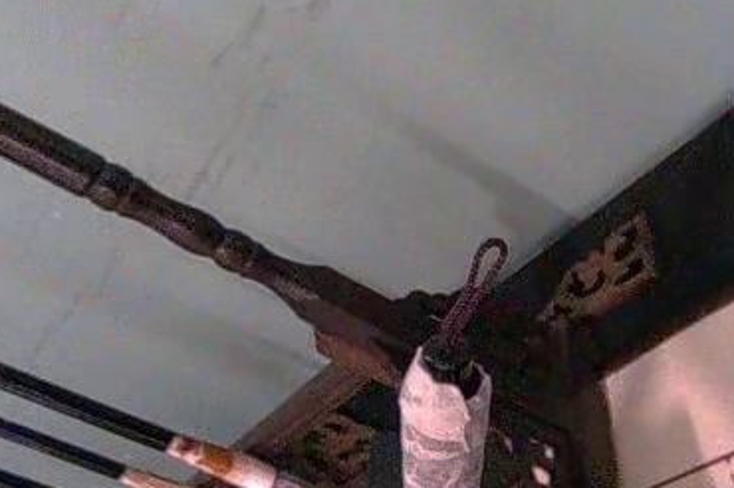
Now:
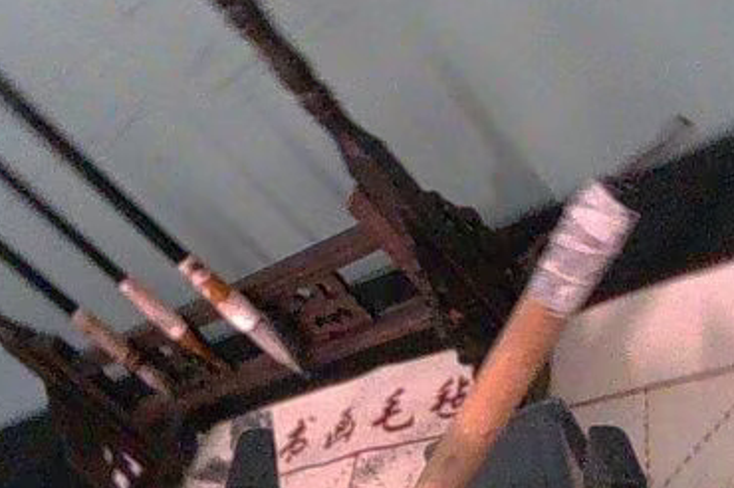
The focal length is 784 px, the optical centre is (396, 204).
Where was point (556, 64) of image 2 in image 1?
[520, 81]
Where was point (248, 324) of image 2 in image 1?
[264, 484]
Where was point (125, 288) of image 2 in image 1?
[127, 480]
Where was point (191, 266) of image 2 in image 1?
[181, 448]
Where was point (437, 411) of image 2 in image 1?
out of view
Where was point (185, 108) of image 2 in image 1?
[155, 241]
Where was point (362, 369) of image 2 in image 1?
hidden
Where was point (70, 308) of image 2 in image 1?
out of view
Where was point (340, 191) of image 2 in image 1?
hidden
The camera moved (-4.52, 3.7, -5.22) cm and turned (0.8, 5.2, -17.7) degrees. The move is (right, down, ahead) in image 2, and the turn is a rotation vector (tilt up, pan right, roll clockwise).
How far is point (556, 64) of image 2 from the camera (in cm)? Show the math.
In image 1: (520, 81)
Lens distortion: small
Without the rotation = (520, 81) rotated by (-0.8, -5.2, 17.7) degrees = (478, 126)
Disparity in x = 478 - 556 = -78 px
Pixels from centre = 478 - 396 = 82 px
Depth = (focal length * move right - pixels from centre * move ahead) / disparity = (784 * (-4.52) - 82 * (-5.22)) / (-78) = (-3543.68 - (-428.04)) / (-78) = -3115.64 / (-78) = 39.9 cm
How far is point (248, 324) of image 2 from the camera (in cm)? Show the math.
In image 1: (264, 484)
Lens distortion: small
Without the rotation = (264, 484) rotated by (-0.8, -5.2, 17.7) degrees = (106, 437)
Disparity in x = 106 - 248 = -142 px
Pixels from centre = 106 - 396 = -290 px
Depth = (focal length * move right - pixels from centre * move ahead) / disparity = (784 * (-4.52) - (-290) * (-5.22)) / (-142) = (-3543.68 - 1513.8) / (-142) = -5057.48 / (-142) = 35.6 cm
